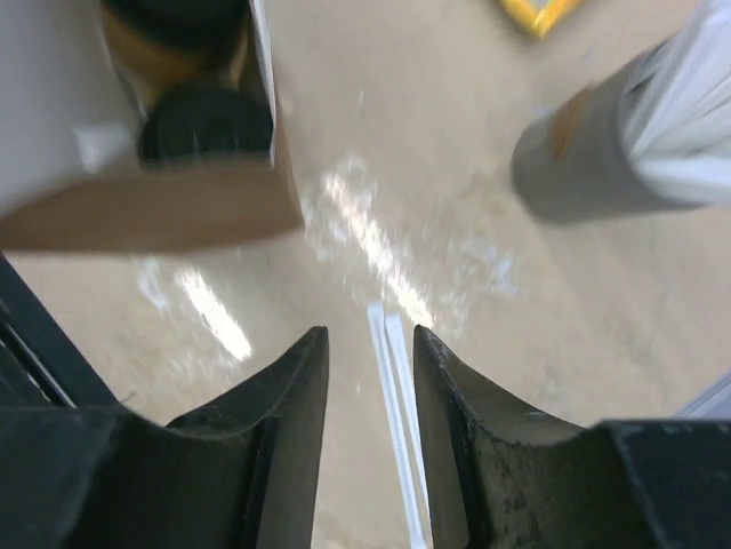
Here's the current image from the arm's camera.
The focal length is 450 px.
Which object has the greater depth, the yellow packet at <531, 17> or the black lid at <201, 119>? the yellow packet
How wide is the black lid at <201, 119> where the fingers would close on it? about 4.0 cm
Work out how long the black lid at <201, 119> is. about 7.1 cm
